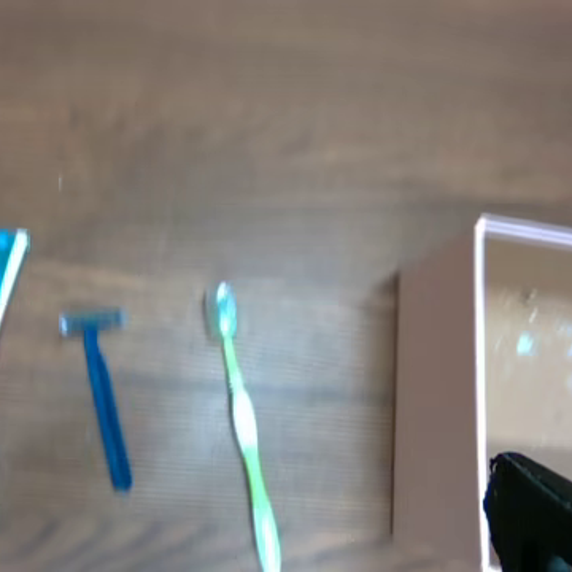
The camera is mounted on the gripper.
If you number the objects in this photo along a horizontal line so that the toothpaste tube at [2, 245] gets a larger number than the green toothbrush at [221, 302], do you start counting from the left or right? right
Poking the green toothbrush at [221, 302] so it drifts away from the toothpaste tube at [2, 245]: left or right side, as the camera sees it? left
